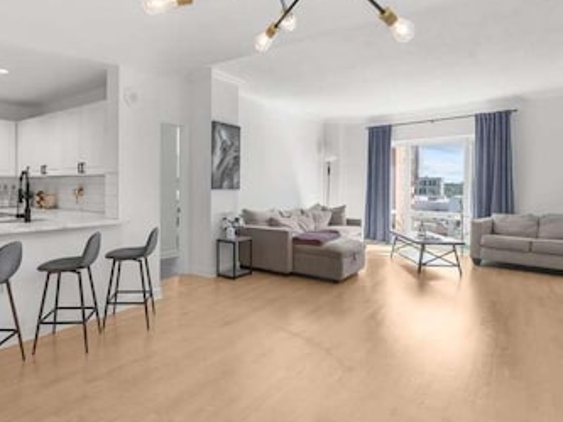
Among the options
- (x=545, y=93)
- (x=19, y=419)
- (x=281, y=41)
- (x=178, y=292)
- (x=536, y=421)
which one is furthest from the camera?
(x=545, y=93)

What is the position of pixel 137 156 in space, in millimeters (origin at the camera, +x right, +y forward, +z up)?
(-1599, 4105, 607)

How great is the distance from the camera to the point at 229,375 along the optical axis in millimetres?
2728

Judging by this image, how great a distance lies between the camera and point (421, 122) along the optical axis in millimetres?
8182

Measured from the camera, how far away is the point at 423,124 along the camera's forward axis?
821cm

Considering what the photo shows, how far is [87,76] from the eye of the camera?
13.7 feet

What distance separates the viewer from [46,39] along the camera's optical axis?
3.07 m

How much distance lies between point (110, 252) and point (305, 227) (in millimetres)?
3818

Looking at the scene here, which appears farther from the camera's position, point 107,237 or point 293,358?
point 107,237

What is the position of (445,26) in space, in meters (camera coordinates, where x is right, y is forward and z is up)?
(1.46, 3.84, 1.73)

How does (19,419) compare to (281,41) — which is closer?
(19,419)

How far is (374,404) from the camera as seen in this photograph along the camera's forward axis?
2.51 meters

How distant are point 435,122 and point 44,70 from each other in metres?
6.86

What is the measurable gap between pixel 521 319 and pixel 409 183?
15.5 feet

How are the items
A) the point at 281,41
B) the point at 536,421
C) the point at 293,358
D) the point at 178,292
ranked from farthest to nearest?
the point at 178,292
the point at 281,41
the point at 293,358
the point at 536,421

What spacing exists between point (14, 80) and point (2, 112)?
1511mm

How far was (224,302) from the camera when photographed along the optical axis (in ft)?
14.1

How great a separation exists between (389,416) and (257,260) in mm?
3525

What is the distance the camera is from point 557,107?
702cm

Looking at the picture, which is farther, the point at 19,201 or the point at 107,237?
the point at 19,201

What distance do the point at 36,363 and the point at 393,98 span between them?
636 centimetres

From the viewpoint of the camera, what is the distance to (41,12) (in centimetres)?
257

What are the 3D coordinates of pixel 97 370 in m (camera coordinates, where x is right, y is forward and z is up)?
(-1.30, 2.66, -1.10)
